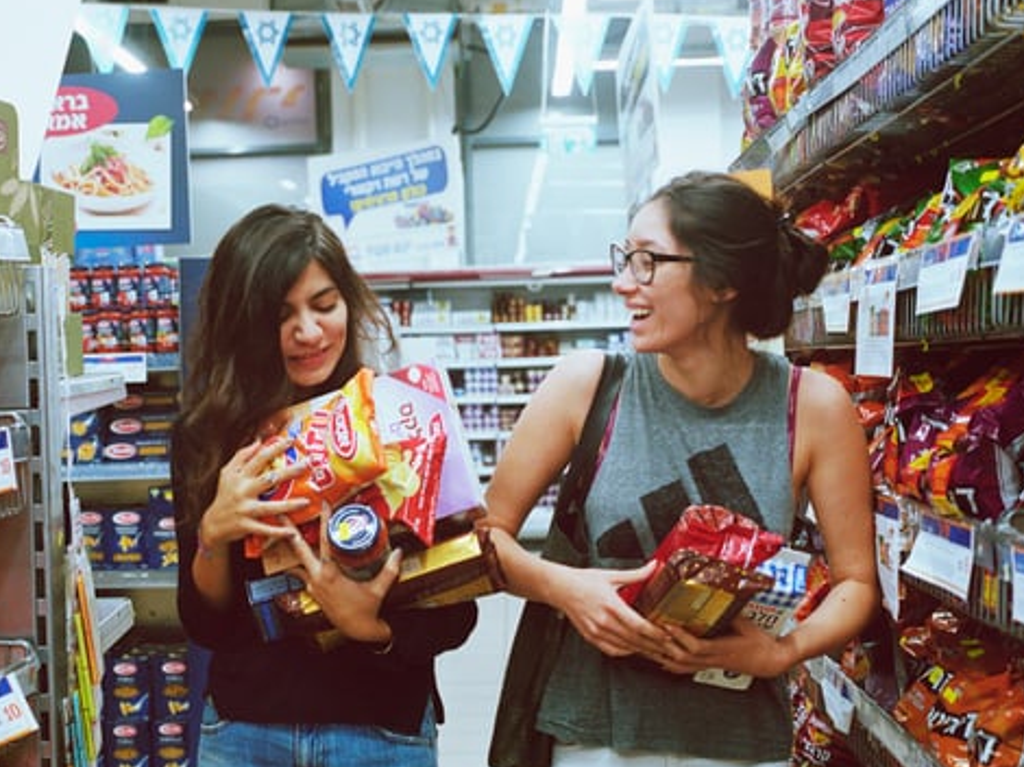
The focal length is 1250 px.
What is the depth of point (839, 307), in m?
2.344
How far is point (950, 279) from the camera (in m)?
1.727
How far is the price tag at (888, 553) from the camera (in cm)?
197.9
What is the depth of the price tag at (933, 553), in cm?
170.5
